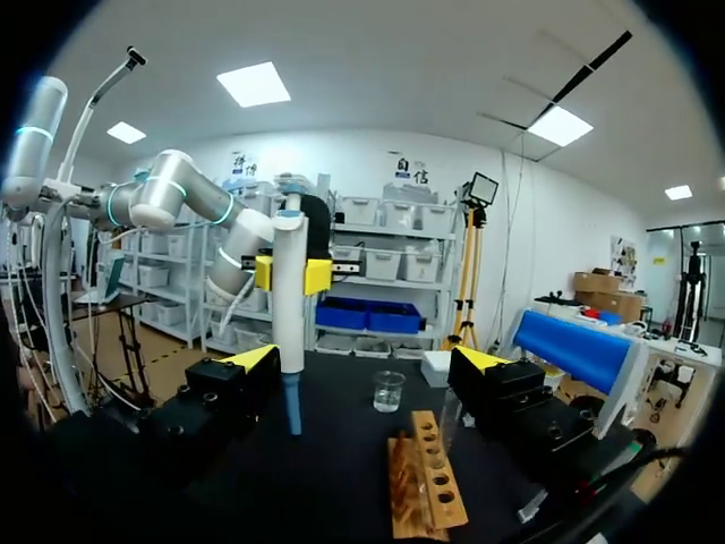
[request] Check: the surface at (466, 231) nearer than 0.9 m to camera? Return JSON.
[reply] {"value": false}
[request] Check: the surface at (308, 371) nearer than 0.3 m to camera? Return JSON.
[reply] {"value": false}
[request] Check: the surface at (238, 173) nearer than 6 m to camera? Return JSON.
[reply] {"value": true}
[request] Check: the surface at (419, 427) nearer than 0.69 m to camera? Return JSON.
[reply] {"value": true}
